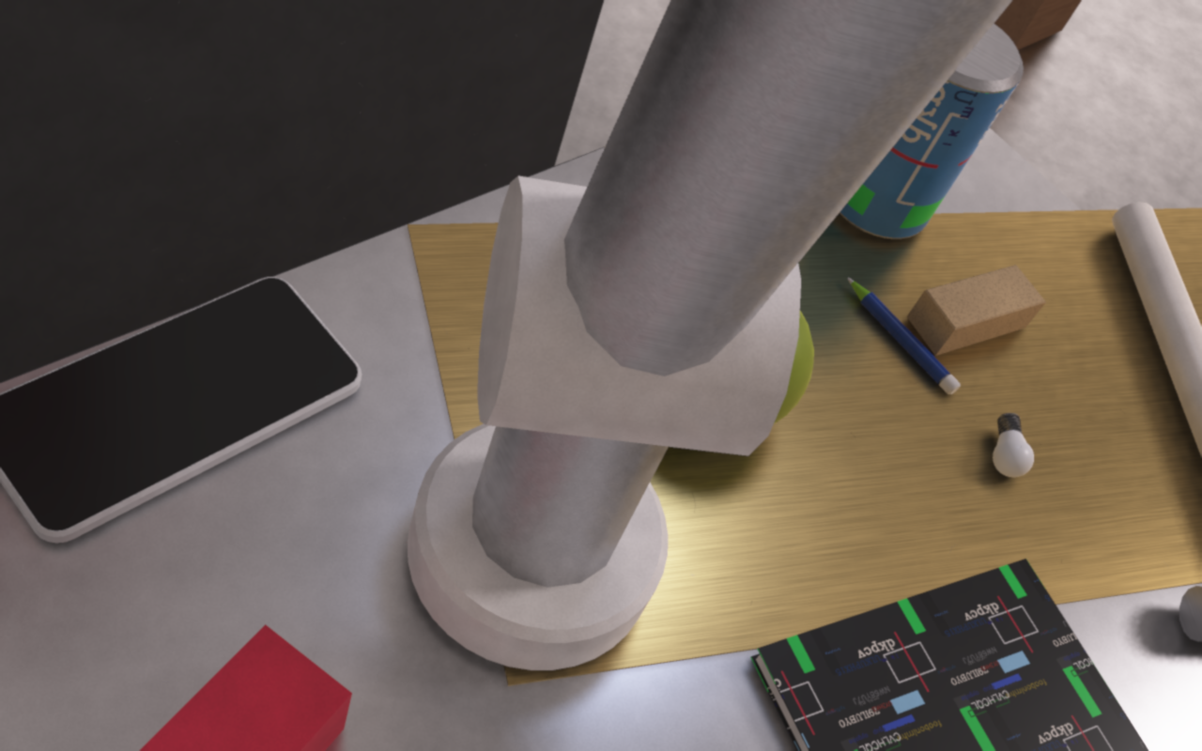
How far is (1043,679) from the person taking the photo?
1.918 ft

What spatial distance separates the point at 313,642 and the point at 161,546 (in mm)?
76

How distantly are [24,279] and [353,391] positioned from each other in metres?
0.440

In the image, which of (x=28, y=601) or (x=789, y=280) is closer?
(x=789, y=280)

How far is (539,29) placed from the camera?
1082 mm

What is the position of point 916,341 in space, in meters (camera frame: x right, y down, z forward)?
(0.172, -0.019, 0.696)

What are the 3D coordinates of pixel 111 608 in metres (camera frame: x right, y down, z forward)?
(-0.195, 0.093, 0.510)

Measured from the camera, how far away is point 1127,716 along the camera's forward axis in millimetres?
584

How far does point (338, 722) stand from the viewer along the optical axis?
19.17 inches

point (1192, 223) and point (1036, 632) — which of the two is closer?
point (1036, 632)

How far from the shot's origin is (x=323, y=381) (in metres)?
0.588

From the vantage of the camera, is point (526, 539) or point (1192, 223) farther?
point (1192, 223)

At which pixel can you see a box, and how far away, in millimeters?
[975,309], 698 millimeters

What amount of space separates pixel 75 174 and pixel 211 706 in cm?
52.8

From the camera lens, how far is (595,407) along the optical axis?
40.5cm

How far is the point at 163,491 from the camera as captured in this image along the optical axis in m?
0.543

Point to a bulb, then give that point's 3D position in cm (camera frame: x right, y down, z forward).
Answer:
(1011, 448), at (21.0, 3.7, 65.2)

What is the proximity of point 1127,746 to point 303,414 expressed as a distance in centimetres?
40.0

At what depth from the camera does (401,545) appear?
1.830 ft
